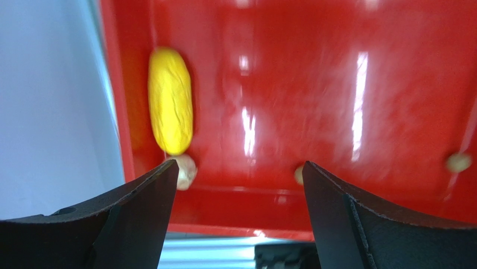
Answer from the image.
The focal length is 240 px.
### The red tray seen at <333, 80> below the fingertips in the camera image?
no

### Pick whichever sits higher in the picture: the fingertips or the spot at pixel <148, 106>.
the spot at pixel <148, 106>

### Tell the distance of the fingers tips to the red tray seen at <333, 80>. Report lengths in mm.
approximately 213 mm

